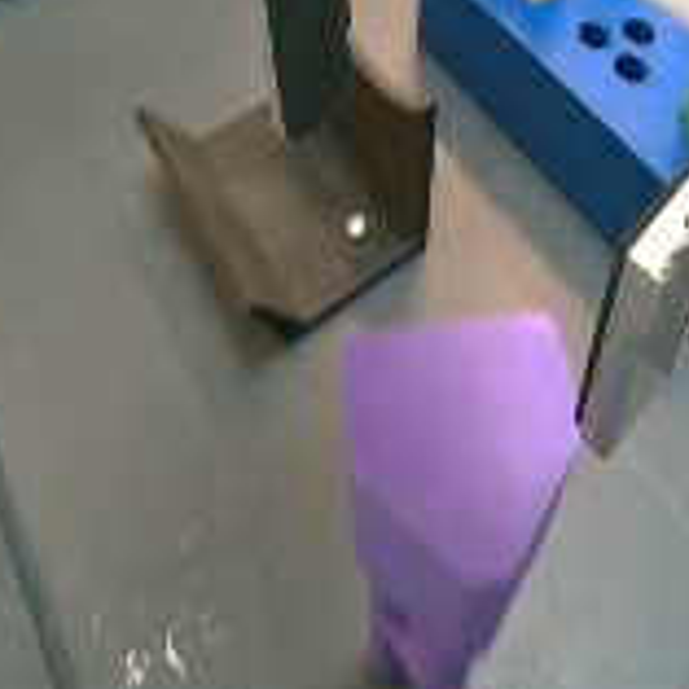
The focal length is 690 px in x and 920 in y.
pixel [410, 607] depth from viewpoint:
162 mm
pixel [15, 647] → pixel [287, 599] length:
102 mm
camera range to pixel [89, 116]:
423 mm
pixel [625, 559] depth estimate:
289 mm
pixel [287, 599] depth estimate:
288 mm
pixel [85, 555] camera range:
301 mm
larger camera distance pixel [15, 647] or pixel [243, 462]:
pixel [243, 462]
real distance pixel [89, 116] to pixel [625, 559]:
350 mm
